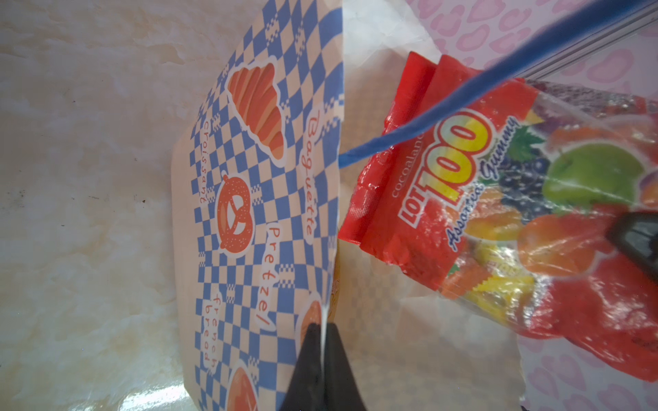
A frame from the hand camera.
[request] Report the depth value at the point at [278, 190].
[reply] 11.9 cm
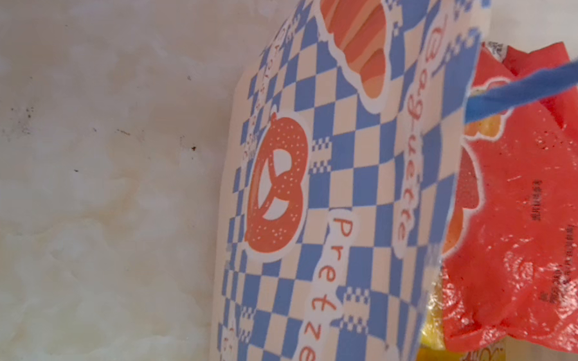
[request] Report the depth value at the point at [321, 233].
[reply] 12.7 cm
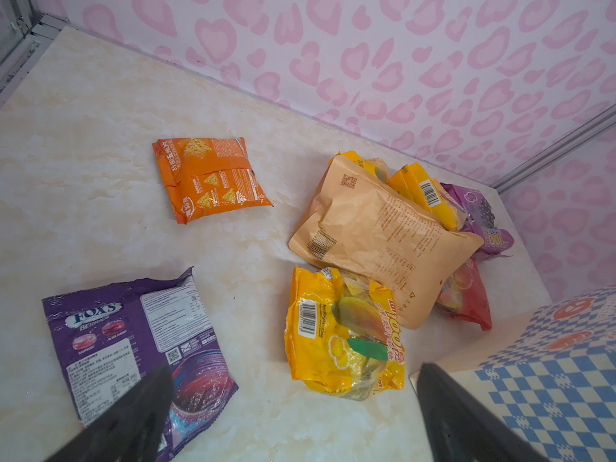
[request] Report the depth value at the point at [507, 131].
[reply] 70.7 cm
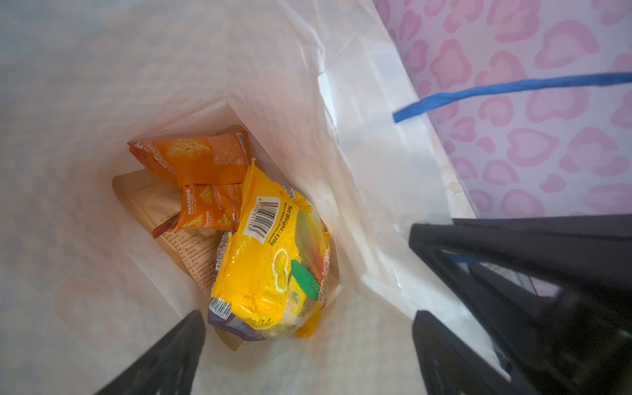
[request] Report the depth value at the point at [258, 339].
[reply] 26.6 cm
